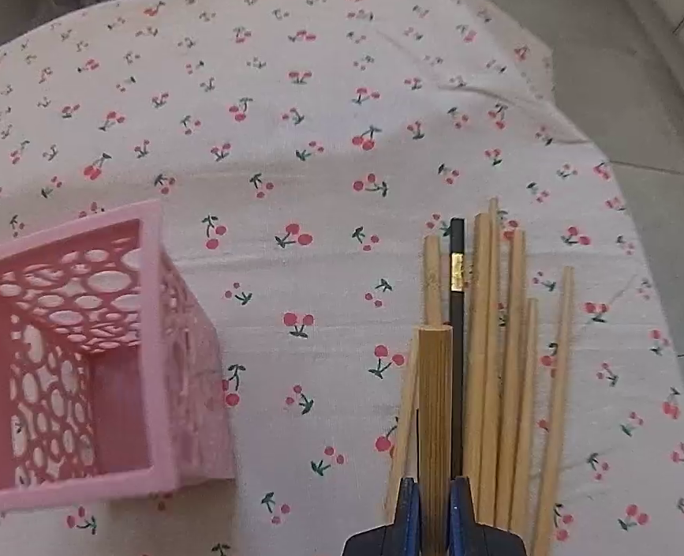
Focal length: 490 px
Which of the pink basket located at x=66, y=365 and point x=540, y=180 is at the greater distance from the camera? Point x=540, y=180
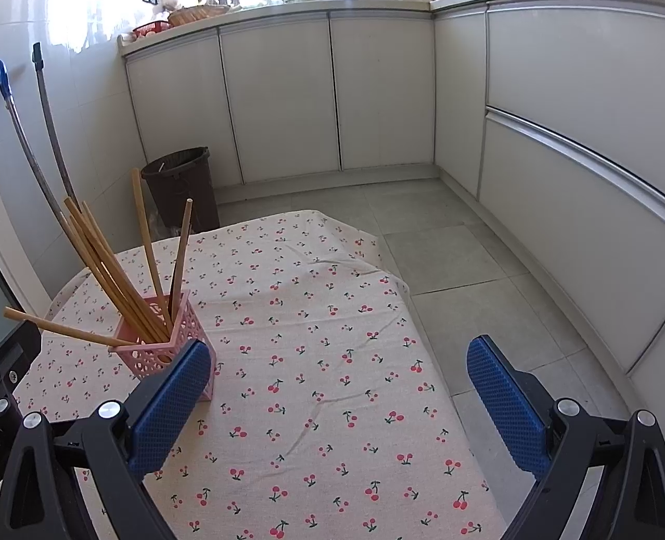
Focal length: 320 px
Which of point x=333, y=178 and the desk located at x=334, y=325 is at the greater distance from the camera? Point x=333, y=178
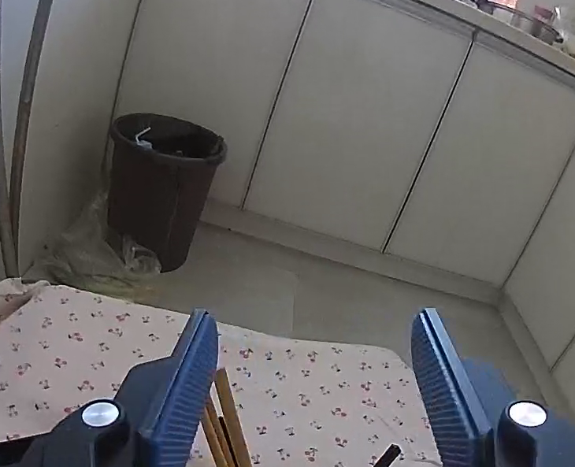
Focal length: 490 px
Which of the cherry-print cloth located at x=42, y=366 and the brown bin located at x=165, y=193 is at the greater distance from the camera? The brown bin
